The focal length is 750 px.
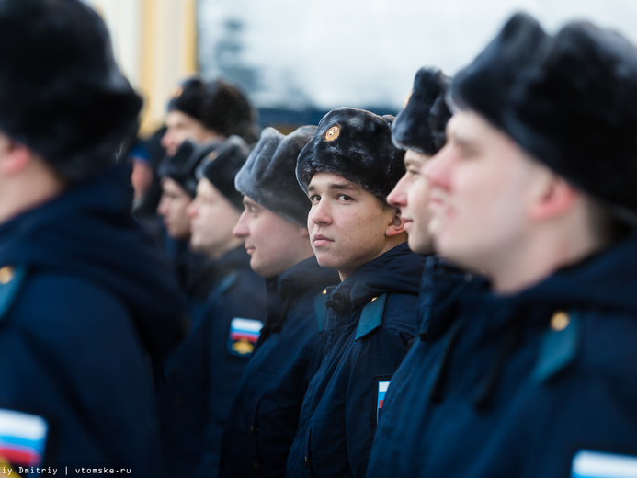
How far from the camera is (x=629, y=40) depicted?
1.48 m

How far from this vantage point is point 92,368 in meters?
1.46

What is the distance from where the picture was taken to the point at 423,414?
166cm

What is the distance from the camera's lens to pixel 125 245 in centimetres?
160

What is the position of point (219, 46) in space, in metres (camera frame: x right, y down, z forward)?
(-1.20, -2.32, 9.01)

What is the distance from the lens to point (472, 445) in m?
1.40

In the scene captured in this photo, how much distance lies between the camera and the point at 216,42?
355 inches

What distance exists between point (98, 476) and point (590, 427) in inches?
36.2

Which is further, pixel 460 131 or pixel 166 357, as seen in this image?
pixel 166 357

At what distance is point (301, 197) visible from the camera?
11.2ft

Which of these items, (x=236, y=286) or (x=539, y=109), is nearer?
(x=539, y=109)

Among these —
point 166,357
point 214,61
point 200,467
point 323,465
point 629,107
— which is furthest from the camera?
point 214,61

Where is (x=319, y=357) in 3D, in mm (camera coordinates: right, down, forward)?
(3, 451, 2856)

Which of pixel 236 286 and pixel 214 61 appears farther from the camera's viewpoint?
pixel 214 61

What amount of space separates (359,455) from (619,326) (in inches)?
47.5

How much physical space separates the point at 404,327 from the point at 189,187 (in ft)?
9.94

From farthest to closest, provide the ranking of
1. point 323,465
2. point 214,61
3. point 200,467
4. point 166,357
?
point 214,61 > point 166,357 > point 200,467 > point 323,465

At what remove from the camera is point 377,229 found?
9.12 feet

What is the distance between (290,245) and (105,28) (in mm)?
1899

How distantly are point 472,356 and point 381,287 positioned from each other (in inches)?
39.7

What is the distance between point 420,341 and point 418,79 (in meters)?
0.84

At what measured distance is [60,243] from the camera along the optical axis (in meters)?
1.50

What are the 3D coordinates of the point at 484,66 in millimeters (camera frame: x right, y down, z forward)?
(333, -345, 1500)
